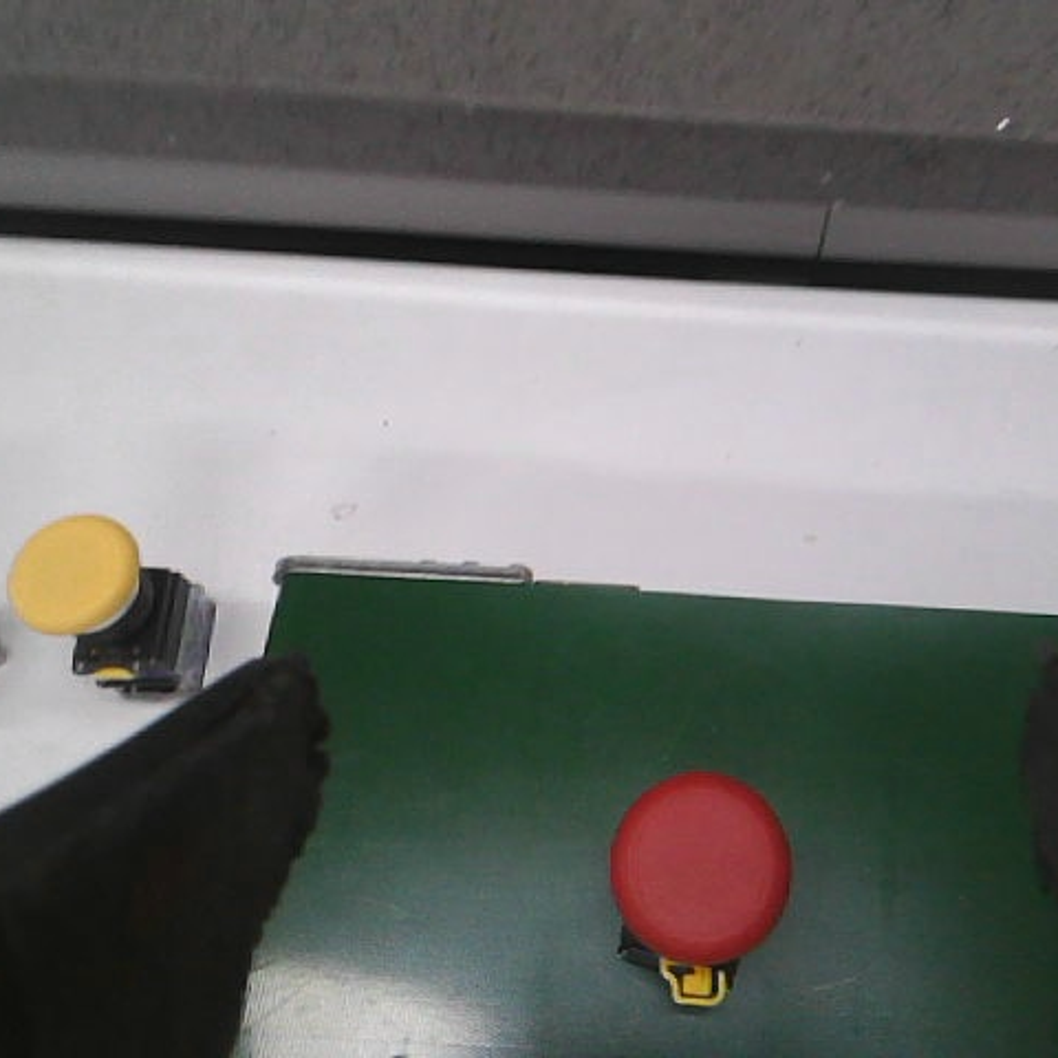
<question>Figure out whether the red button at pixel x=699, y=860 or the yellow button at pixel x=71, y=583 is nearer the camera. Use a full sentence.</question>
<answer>Between the yellow button at pixel x=71, y=583 and the red button at pixel x=699, y=860, the one closer to the camera is the red button.</answer>
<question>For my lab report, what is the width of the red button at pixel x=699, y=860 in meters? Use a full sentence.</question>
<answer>The red button at pixel x=699, y=860 is roughly 0.038 meters across.</answer>
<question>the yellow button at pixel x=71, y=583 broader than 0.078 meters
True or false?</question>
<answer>False</answer>
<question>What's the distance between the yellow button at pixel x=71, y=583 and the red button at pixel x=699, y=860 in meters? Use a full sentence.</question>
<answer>The distance of the yellow button at pixel x=71, y=583 from the red button at pixel x=699, y=860 is about 0.207 meters.</answer>
